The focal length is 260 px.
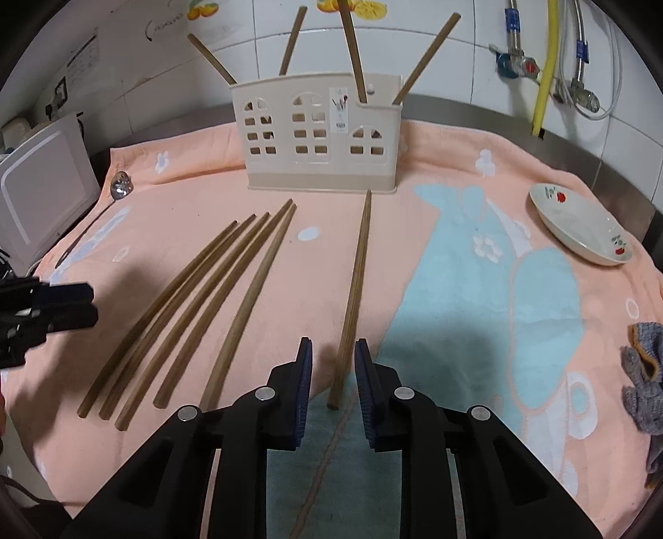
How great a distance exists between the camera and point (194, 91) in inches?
12.23

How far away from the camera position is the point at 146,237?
0.827 ft

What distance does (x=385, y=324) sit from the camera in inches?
6.31

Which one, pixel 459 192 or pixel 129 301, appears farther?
pixel 459 192

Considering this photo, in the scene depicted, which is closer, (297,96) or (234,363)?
(234,363)

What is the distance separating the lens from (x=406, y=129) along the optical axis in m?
0.31

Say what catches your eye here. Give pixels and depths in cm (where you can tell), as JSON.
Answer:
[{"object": "grey rag", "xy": [642, 373]}, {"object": "holder", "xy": [319, 137], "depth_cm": 24.5}, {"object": "plate", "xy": [580, 228]}, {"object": "pink towel", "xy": [456, 174], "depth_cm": 32.4}]

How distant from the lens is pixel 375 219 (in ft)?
0.81

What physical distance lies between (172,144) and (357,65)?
1.230ft

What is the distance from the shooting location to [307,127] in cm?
23.8

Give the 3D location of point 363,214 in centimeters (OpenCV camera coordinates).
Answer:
(3.3, -6.9, 25.1)

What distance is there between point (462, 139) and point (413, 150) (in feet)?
0.26

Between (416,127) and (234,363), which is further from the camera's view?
(416,127)

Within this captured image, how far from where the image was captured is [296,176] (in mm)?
285

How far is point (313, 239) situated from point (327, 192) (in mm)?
94

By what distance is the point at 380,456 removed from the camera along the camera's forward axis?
10.4 cm

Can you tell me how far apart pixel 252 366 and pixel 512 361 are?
16.6cm

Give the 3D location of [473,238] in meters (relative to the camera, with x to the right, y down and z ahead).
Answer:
(0.142, -0.044, 0.224)
